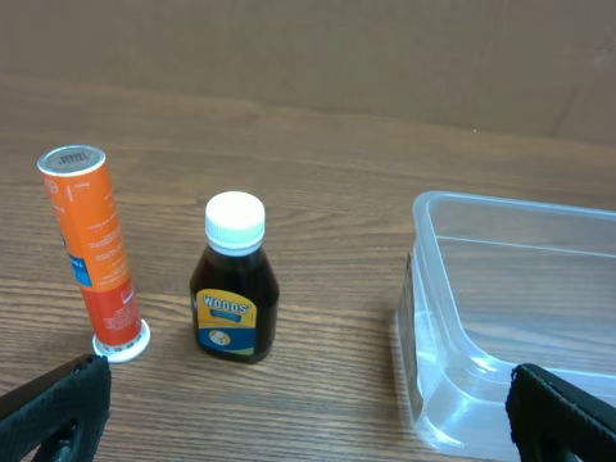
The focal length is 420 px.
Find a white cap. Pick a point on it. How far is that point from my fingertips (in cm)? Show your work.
Where the fingertips would meet: pixel (303, 379), depth ≈ 9.5 cm
White cap: pixel (234, 226), depth ≈ 20.1 cm
Ahead = object depth − fingertip depth = 20.1 − 9.5 = 10.6 cm
Right of the fingertips ≈ -3.5 cm
Down from the fingertips ≈ -3.6 cm
Distance = √(ahead² + right² + down²) = √(10.6² + (-3.5)² + (-3.6)²) = 11.7 cm
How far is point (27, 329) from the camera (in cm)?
26.8
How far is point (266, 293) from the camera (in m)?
0.23
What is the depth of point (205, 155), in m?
0.46
